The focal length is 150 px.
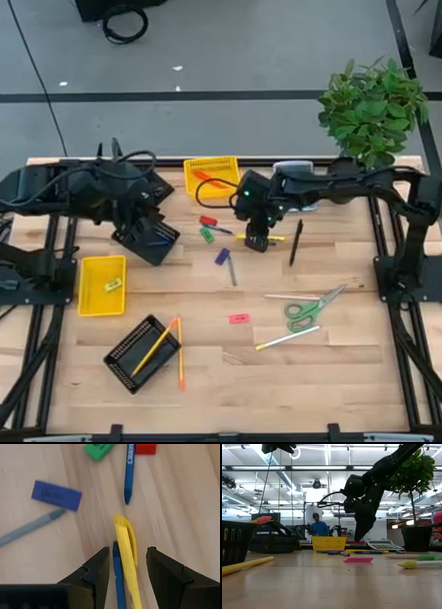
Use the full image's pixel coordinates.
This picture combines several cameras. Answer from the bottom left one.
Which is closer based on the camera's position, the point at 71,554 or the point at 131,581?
the point at 131,581

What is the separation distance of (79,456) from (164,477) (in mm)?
92

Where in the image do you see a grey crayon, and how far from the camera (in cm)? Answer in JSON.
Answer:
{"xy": [28, 528], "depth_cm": 16.5}

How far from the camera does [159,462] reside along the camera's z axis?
14.9cm

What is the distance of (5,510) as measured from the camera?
0.564 ft

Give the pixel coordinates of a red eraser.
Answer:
[146, 447]

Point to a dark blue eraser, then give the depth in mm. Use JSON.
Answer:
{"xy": [56, 495], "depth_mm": 157}

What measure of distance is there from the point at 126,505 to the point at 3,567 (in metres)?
0.152

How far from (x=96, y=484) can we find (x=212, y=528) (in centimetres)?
12.2

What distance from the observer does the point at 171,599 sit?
2.70 inches

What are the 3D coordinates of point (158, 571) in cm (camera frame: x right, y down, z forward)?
(2.7, 2.6, 8.3)

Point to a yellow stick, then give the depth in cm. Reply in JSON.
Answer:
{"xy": [126, 549], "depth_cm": 13.8}

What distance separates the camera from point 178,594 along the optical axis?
62mm

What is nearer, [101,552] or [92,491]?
[101,552]

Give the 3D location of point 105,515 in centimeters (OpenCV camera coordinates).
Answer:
(-0.4, -1.1, 15.4)

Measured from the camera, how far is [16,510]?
0.170 meters

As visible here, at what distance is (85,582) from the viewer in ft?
0.192

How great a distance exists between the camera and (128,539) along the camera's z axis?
0.463 ft

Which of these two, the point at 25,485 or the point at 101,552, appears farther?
the point at 25,485

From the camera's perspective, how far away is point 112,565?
0.149 metres

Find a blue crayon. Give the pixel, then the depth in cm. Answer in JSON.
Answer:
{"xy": [128, 473], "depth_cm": 14.3}

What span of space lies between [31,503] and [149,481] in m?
0.130

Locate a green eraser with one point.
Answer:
(99,451)
